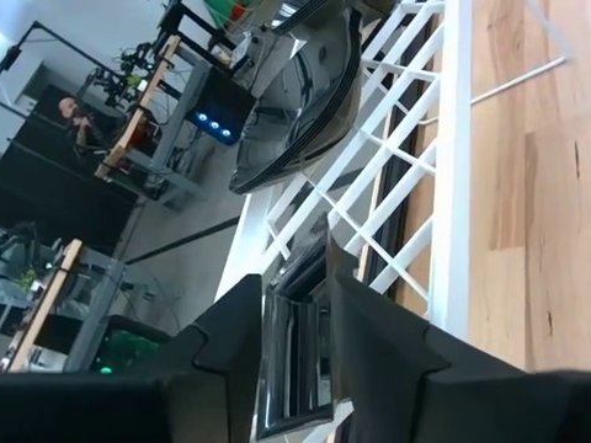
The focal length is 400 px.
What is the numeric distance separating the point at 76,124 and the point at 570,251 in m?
3.749

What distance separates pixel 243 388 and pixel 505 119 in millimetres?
330

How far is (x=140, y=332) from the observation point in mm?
2530

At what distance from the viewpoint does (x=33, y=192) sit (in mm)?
3257

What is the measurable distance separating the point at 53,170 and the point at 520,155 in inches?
150.75

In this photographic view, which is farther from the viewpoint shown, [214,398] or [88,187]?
[88,187]

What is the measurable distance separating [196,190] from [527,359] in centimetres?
348.0

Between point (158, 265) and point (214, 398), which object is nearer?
point (214, 398)

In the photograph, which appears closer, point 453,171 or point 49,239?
point 453,171

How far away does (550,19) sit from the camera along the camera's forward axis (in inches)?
13.43

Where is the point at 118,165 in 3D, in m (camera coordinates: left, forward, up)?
(1.502, 3.269, 0.475)

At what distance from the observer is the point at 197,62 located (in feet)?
11.801

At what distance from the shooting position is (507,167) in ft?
1.009

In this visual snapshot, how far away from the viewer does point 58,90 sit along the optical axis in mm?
3367

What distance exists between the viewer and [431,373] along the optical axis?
2.34 inches

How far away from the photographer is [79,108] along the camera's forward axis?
10.778 ft

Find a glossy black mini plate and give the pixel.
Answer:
(294, 357)

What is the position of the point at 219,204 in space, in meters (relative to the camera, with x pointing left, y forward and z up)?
(0.615, 3.175, 0.133)
